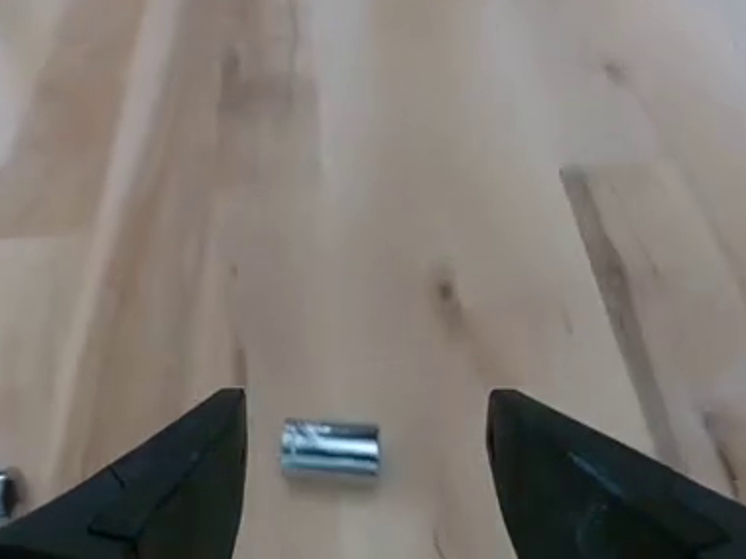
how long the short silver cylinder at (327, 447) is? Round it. approx. 1 inch
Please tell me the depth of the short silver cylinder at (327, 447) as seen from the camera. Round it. approx. 7 inches
